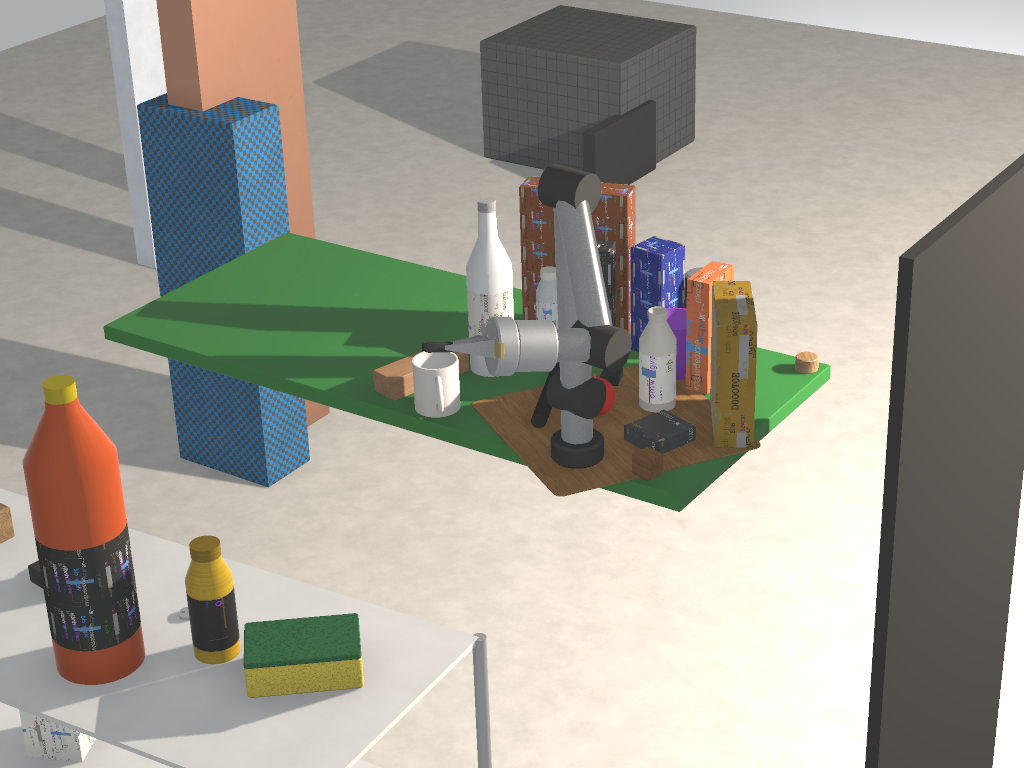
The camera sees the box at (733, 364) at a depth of two hundred eighty-six centimetres.
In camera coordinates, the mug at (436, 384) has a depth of three hundred centimetres.
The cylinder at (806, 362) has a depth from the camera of three hundred fourteen centimetres.
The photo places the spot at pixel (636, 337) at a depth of three hundred twenty-three centimetres.
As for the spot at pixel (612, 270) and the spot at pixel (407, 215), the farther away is the spot at pixel (407, 215).
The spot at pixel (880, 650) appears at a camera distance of two hundred sixty-nine centimetres.
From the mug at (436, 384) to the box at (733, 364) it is forty-seven centimetres.
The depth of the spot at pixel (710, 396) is three hundred six centimetres.
